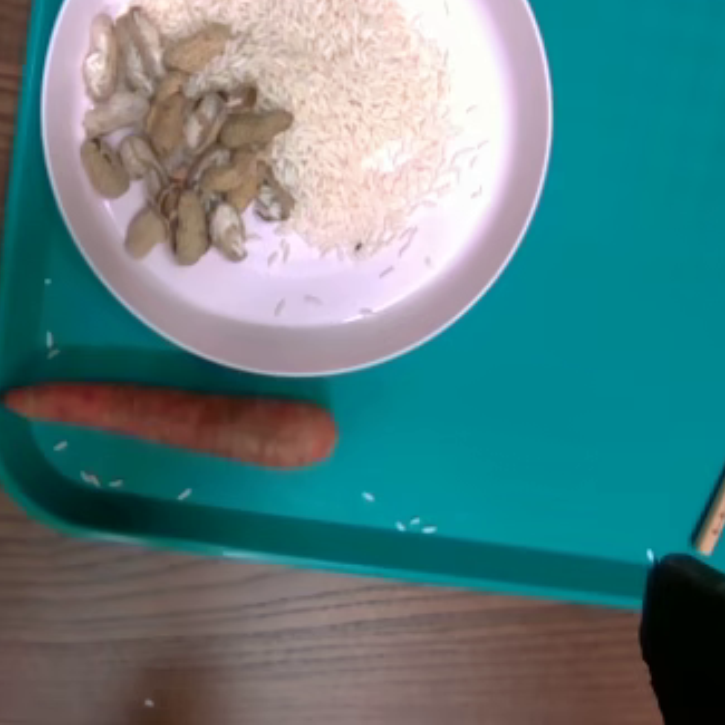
Would the left arm have the shorter reach to the teal tray at pixel (538, 436), if arms stood at the photo's left and right edges? no
Because of the teal tray at pixel (538, 436), which side of the frame is the risky lane, left or right? right
